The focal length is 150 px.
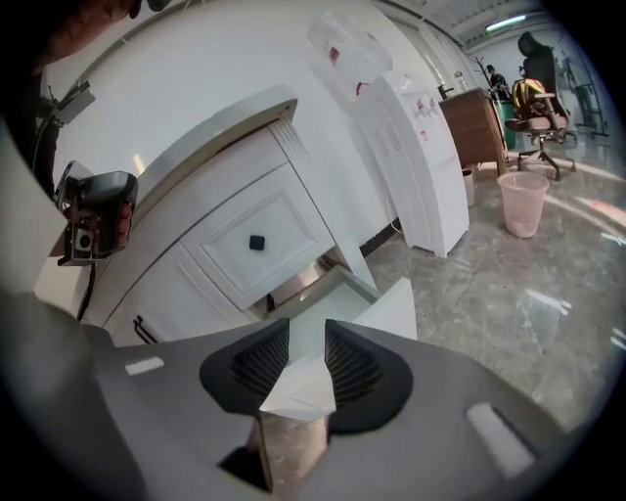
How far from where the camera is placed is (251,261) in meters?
0.324

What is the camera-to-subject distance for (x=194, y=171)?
23.8 centimetres

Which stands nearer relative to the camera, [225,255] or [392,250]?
[225,255]

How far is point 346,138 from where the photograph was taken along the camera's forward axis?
756 mm

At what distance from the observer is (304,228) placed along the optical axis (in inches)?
13.56

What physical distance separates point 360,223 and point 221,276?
0.843m

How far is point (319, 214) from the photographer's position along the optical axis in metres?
0.342

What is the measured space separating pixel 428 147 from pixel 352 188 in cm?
47.5

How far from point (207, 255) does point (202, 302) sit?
0.395 feet

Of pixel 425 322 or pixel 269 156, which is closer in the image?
pixel 269 156

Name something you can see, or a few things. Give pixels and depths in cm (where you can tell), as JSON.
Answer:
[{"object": "black knob", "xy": [257, 241], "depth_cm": 30.2}, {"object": "water dispenser", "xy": [420, 167]}]

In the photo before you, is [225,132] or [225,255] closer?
[225,132]

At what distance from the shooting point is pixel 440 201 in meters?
0.499

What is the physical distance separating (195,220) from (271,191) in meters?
0.174

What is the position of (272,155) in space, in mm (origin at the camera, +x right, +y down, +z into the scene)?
(-81, -197, 285)

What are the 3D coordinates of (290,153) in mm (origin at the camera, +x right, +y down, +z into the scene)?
(-42, -206, 293)

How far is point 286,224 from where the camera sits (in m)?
0.332

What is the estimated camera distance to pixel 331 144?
0.745 metres
